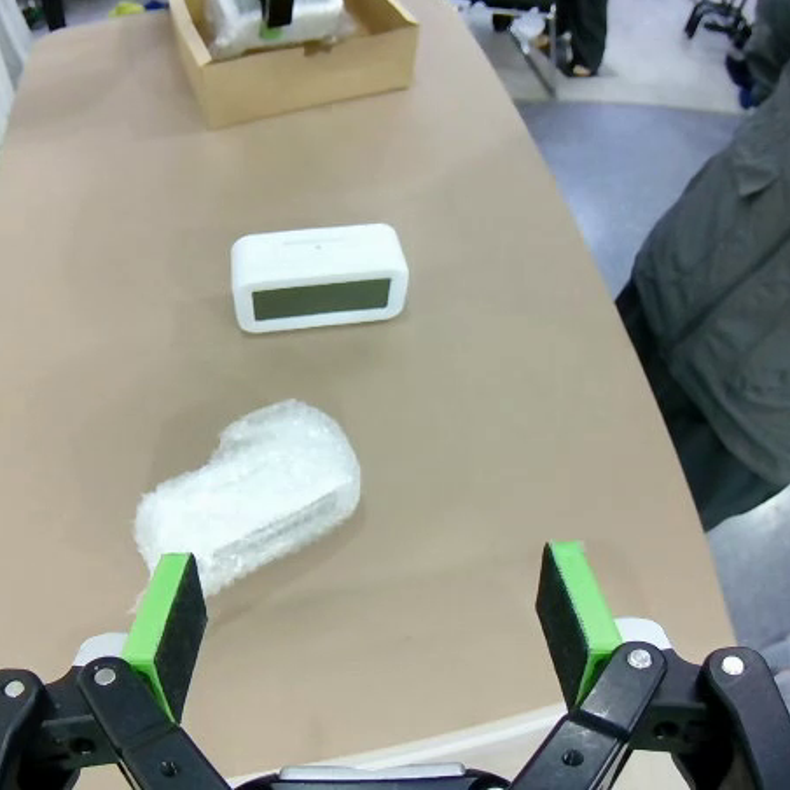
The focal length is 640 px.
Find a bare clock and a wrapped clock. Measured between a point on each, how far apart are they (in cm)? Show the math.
Bare clock: pixel (320, 277), depth ~ 47.0 cm
Wrapped clock: pixel (252, 498), depth ~ 37.7 cm
Gap in the image plane ~ 15.3 cm
Depth gap = 47.0 - 37.7 = 9.3 cm
Straight-line distance = sqrt(gap in the image plane**2 + depth gap**2) = sqrt(15.3**2 + 9.3**2) = 17.9 cm
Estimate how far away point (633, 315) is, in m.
0.761
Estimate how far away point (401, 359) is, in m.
0.521
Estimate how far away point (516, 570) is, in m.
0.446
